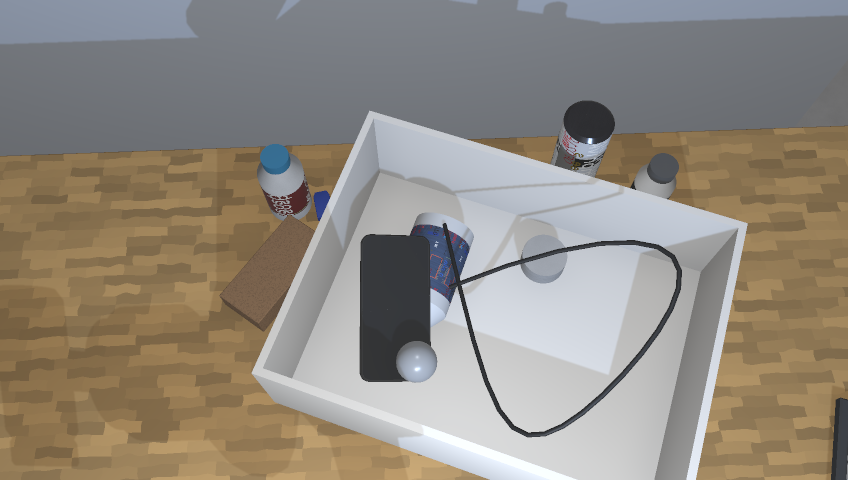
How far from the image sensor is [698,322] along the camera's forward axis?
2.664ft

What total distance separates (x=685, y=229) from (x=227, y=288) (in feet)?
1.597

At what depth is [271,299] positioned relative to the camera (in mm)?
837

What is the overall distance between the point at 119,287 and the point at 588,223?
0.528 metres

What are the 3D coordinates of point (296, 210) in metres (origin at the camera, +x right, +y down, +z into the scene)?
(-0.145, -0.033, 0.889)

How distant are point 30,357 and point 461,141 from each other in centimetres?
51.7

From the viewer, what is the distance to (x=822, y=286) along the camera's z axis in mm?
873

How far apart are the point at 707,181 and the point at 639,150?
87mm

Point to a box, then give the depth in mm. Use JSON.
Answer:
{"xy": [269, 274], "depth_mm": 849}

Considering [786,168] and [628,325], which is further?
[786,168]

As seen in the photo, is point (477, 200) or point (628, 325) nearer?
point (628, 325)

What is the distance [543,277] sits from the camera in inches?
33.72

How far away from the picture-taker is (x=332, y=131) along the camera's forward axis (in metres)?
1.587

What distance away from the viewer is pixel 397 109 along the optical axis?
1.524 meters

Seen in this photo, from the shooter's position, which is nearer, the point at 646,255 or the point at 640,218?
the point at 640,218

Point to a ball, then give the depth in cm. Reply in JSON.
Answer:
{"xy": [416, 361], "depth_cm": 73.6}

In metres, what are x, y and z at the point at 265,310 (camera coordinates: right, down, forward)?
(-0.168, 0.075, 0.832)

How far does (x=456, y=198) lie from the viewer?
0.917 m

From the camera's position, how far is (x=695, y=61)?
55.91 inches
